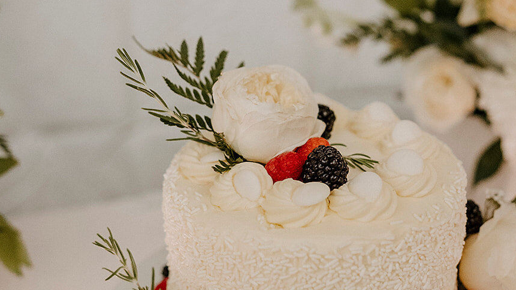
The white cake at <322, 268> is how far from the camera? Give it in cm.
43.8 cm.
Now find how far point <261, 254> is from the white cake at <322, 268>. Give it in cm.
3.3 cm.
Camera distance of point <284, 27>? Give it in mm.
836 mm.
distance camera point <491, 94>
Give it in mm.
631 mm.
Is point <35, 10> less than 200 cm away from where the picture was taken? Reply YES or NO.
YES.
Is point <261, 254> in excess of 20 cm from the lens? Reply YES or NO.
YES.
